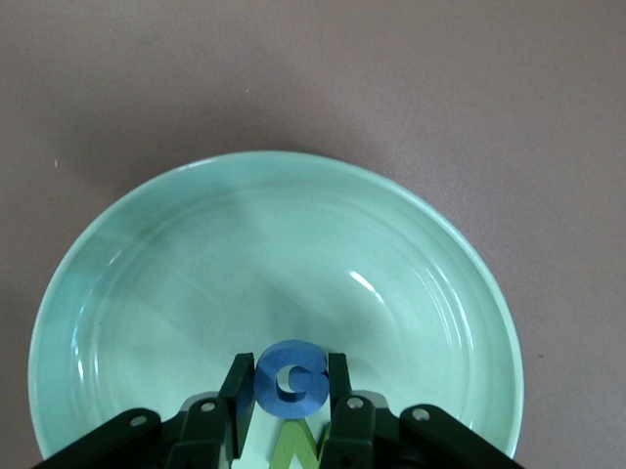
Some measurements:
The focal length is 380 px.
In this picture, how far from the camera is point (x=339, y=284)? Roughly is fine.
6 in
In this picture, how far from the camera is point (x=272, y=445)? Roughly is fine.
7 in
In this picture, how far from the camera is point (x=294, y=453)? Roughly is fine.
7 in
In this picture, how far from the camera is point (x=585, y=354)? Roughly is fine.
7 in
In this picture, how far from the camera is point (x=17, y=85)? Roughly is fine.
6 in
